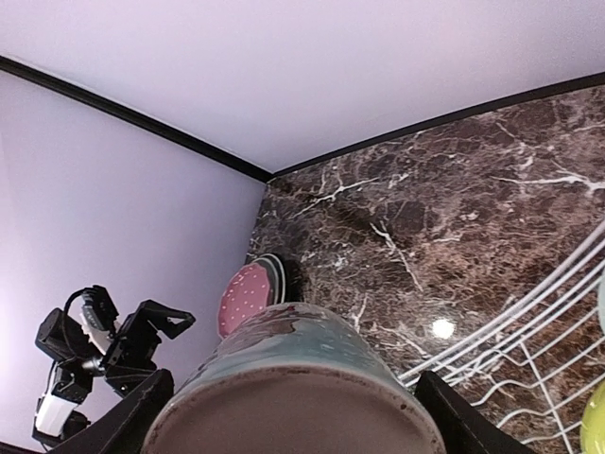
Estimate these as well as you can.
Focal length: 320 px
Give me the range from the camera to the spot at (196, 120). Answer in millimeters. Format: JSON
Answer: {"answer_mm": 773}
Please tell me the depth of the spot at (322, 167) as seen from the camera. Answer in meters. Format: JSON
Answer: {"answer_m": 0.741}
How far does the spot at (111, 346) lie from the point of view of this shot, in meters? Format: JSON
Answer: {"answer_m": 0.351}
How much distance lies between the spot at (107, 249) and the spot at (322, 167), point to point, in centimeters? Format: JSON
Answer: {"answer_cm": 58.6}
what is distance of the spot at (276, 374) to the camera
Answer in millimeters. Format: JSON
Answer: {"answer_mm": 60}
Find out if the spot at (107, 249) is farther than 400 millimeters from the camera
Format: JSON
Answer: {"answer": true}
